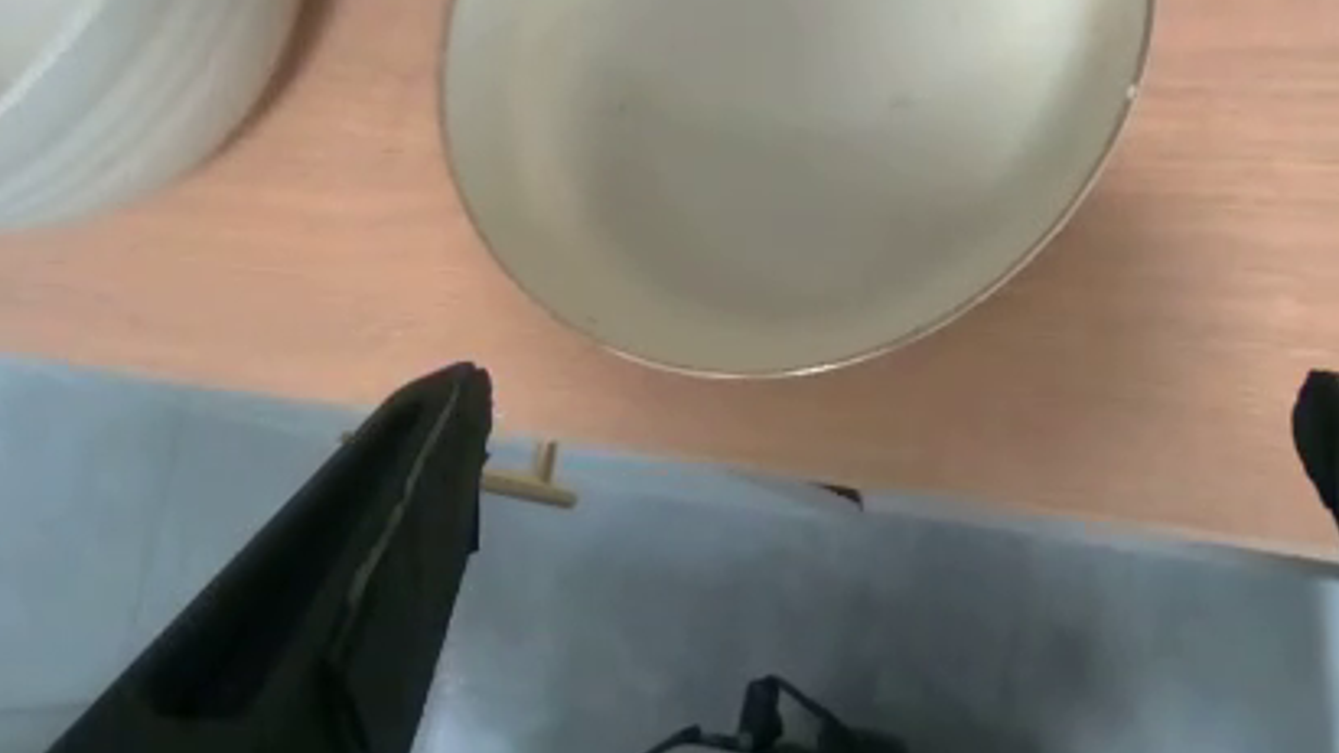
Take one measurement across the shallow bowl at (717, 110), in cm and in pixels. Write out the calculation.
Physical span ≈ 14.5 cm
Endpoints: (441, 110), (1128, 110)
Span in pixels = 1128 - 441 = 687 px
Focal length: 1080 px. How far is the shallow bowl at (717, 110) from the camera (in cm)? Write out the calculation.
Distance = focal length × physical span / span in pixels = 1080 × 14.5 / 687 = 22.8 cm
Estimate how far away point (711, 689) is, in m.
1.00
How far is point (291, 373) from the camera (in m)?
0.26
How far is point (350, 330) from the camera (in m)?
0.26
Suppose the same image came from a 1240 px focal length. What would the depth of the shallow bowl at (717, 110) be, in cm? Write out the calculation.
Distance = focal length × physical span / span in pixels = 1240 × 14.5 / 687 = 26.2 cm
